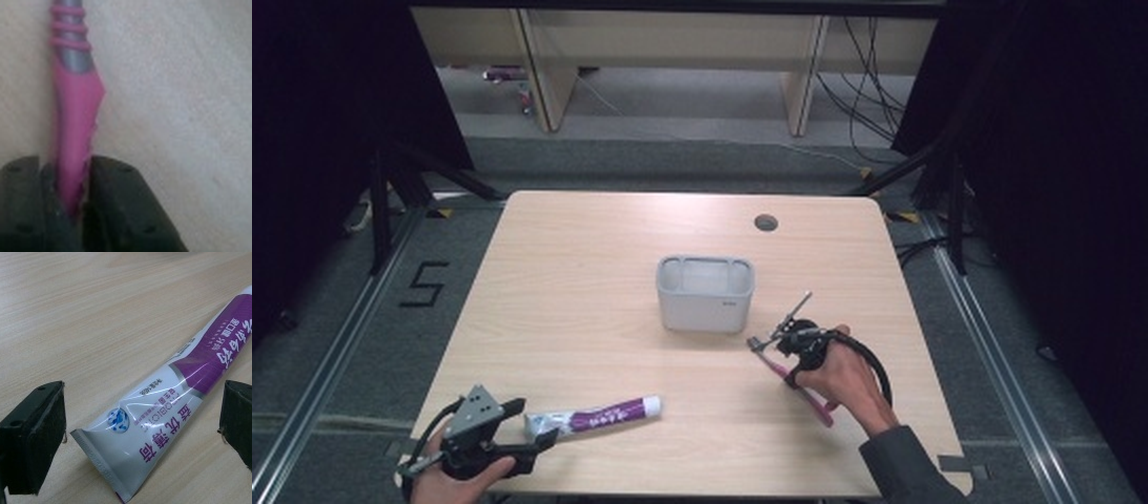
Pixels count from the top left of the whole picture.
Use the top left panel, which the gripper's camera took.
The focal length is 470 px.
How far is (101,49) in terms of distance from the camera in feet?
0.385

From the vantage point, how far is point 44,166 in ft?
0.333

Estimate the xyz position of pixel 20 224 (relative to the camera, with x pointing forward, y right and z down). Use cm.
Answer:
(7.3, -1.7, 1.6)

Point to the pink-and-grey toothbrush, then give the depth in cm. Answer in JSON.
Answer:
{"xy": [72, 98], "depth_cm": 9.9}

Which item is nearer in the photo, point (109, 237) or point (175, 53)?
point (109, 237)

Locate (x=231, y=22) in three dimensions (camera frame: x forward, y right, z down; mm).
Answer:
(124, 24, -24)

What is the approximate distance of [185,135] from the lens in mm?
123

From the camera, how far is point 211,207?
125 mm

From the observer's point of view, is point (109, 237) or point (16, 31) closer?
point (109, 237)

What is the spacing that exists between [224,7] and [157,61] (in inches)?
0.80

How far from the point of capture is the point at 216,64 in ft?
0.405

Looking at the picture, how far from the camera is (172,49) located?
0.397ft

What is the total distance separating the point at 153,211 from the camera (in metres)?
0.080

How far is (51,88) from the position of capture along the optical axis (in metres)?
0.115

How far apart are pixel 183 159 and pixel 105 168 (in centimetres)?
3.6

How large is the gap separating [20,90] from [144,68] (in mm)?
31
